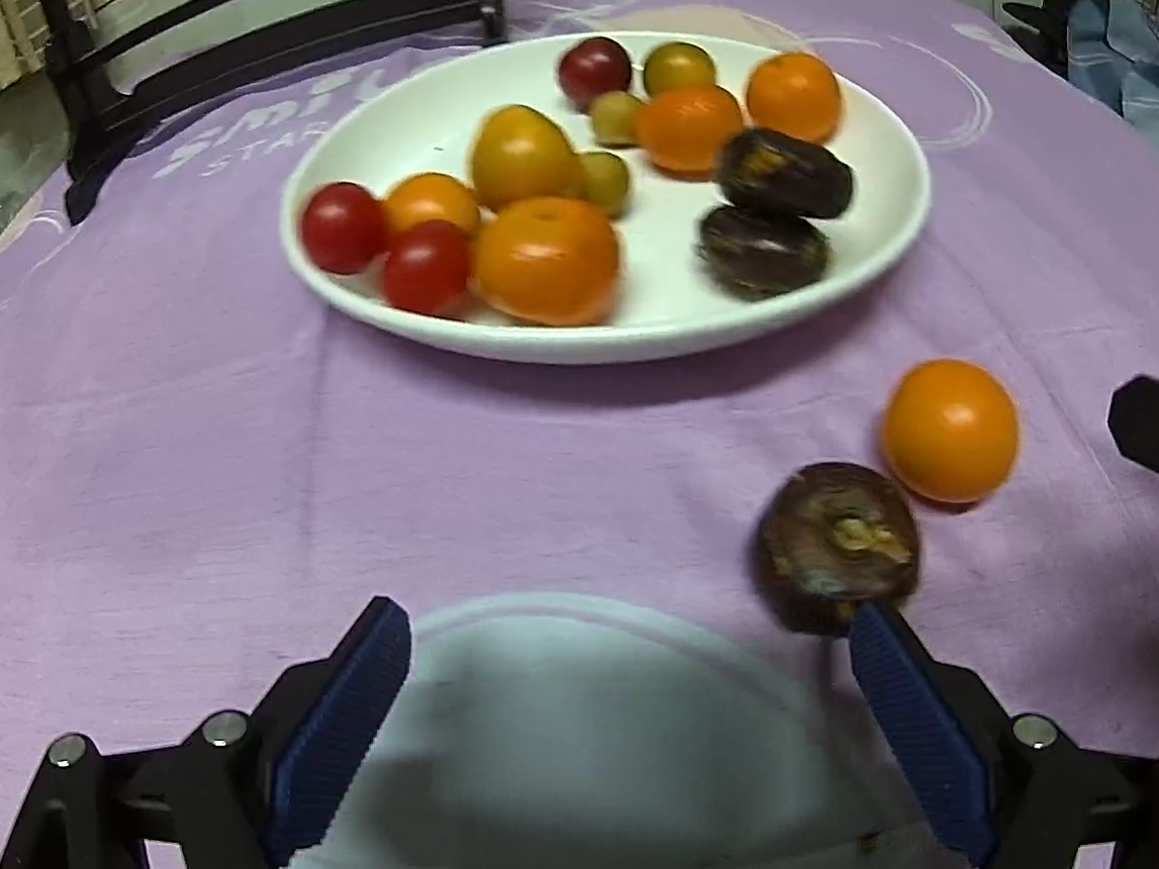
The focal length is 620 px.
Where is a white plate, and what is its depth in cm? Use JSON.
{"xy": [422, 122], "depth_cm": 27.2}
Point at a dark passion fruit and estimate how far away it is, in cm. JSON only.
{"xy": [838, 538], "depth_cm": 13.2}
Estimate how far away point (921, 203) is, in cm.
18.3
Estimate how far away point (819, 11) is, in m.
0.371
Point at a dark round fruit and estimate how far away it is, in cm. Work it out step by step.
Position in the image: (759, 255)
Endpoints: (698, 246), (827, 266)
Apparent size = sqrt((827 - 698)**2 + (266 - 246)**2) = 131 px
True size ~ 4.0 cm
Distance from the camera = focal length * true size / apparent size = 620 * 4.0 / 131 = 18.9 cm
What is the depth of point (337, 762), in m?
0.075
